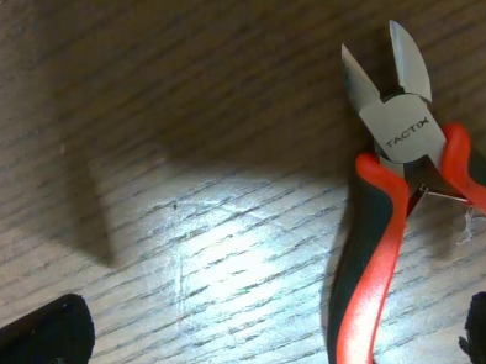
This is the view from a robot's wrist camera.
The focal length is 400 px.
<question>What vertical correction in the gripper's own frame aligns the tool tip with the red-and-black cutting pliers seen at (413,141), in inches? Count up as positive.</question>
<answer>1.7</answer>
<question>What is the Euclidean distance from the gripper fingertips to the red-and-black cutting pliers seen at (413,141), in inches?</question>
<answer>2.1</answer>
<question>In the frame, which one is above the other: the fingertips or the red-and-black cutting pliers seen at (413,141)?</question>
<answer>the red-and-black cutting pliers seen at (413,141)</answer>
